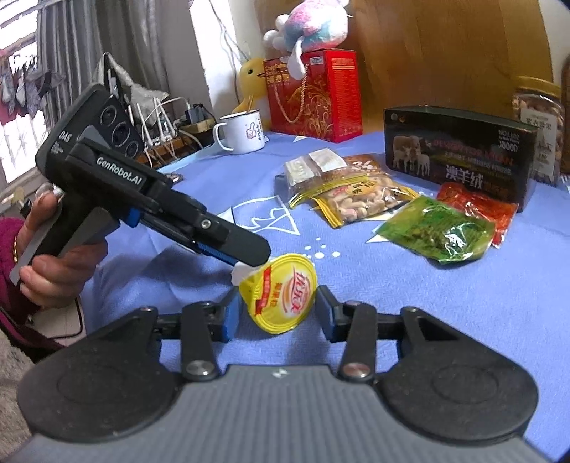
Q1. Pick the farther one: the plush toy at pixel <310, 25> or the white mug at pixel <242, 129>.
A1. white mug

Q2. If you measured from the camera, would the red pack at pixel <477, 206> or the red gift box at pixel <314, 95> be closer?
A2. red pack

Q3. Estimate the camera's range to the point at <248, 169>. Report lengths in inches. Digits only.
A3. 17.0

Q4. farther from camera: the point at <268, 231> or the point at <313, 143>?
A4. point at <313, 143>

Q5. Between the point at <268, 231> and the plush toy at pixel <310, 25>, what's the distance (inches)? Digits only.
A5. 16.1

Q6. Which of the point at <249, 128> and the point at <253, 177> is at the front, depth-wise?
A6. point at <253, 177>

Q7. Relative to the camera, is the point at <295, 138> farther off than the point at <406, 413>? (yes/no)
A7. yes

